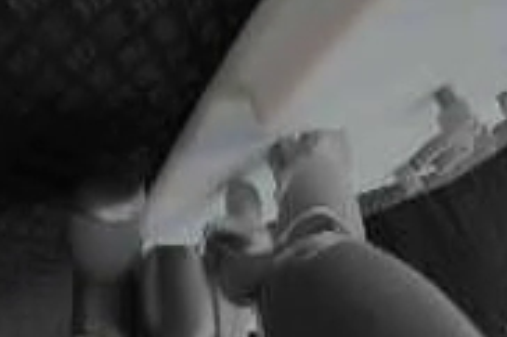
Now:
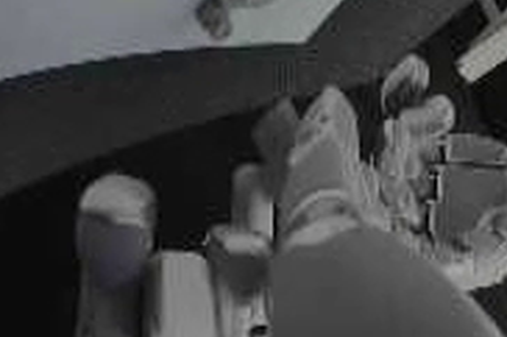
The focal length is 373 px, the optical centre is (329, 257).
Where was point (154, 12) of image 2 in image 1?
[375, 177]
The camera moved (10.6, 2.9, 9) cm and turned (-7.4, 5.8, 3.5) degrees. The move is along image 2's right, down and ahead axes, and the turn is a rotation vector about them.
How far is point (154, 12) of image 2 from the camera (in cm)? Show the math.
Same point in image 1: (375, 177)
Lens distortion: too large to triangulate
Depth by eye ≈ 18.9 cm
